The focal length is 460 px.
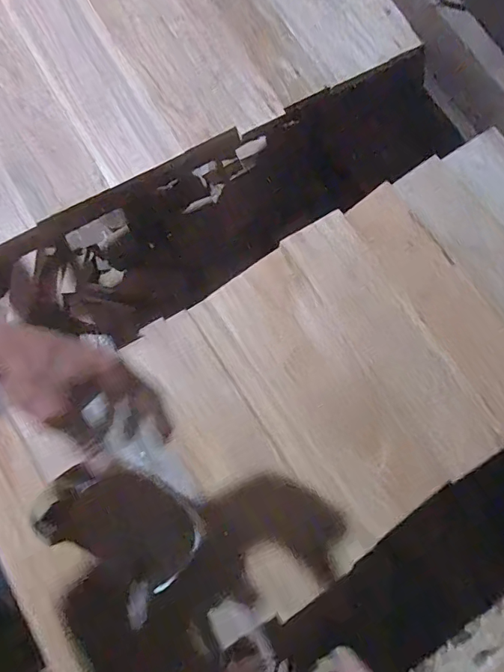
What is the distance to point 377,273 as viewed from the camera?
67.1cm

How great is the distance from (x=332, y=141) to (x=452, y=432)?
33.78 inches

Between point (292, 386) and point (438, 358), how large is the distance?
216 mm

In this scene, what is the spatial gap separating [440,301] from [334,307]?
16.8 cm

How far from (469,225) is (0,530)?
0.808 m

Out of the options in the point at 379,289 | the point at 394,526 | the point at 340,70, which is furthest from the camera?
the point at 340,70

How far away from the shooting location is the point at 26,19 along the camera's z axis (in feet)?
2.665

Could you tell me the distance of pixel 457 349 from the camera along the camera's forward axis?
0.661 metres

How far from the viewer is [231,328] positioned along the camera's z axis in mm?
650

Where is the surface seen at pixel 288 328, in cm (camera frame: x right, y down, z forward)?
(5.6, -1.0, 65.8)

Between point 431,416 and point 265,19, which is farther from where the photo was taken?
point 265,19

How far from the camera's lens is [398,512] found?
59.9 centimetres

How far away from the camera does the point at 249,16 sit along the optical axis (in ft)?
2.635

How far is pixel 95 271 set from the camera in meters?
1.315

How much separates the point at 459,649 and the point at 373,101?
1151mm

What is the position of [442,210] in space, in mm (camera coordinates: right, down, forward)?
(300, -194, 699)

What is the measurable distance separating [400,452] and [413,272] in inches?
10.61

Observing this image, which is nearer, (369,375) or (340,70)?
(369,375)

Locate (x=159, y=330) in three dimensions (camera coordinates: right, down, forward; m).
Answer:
(-0.127, -0.007, 0.644)

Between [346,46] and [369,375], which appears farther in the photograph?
[346,46]

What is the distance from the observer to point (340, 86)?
2.579 ft

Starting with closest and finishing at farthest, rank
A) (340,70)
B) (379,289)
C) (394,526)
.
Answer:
(394,526)
(379,289)
(340,70)

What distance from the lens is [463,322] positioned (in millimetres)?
676
